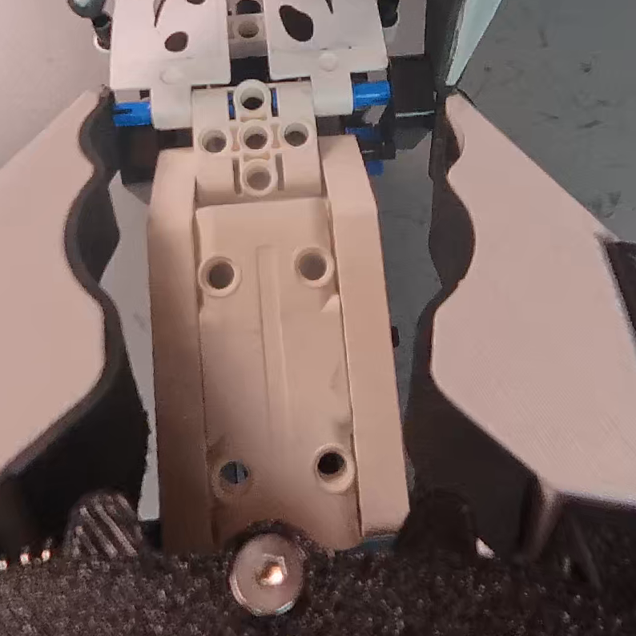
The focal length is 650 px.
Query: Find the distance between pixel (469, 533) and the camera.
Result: Around 2.6 inches
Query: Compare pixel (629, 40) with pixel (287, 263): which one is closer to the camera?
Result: Pixel (287, 263)
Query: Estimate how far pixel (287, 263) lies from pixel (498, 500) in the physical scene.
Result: Around 2.1 inches
